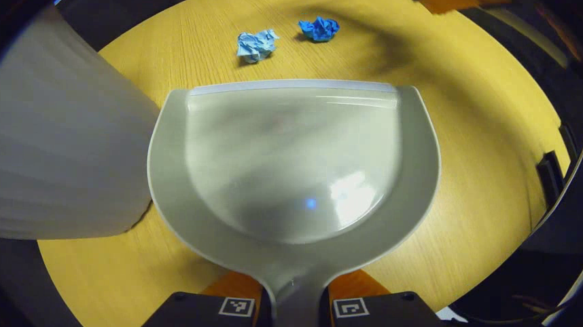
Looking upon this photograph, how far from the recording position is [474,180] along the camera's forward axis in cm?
17.3

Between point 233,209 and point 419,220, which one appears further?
point 233,209

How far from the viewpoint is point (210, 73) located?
239mm

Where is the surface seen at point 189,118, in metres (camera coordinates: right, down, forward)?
(-0.087, -0.045, 0.172)

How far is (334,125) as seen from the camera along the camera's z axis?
0.547ft

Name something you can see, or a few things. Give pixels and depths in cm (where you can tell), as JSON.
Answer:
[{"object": "grey dustpan", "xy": [294, 158], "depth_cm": 16.4}, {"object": "white ribbed garbage bin", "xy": [56, 144]}]

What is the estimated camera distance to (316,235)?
0.15 metres

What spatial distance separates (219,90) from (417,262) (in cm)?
24.9

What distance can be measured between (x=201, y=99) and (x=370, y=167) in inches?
6.03

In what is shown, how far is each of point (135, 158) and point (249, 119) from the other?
0.370 ft

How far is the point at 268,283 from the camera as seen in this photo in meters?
0.10

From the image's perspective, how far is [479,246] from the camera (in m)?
0.15

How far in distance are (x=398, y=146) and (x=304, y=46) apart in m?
0.18

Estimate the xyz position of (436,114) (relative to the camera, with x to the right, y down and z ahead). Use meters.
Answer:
(0.157, -0.064, 0.196)

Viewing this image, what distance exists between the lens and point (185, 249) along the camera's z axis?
19.1cm

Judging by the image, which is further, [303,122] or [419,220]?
[303,122]

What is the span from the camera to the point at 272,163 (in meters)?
0.16

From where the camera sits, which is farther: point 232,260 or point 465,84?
point 465,84
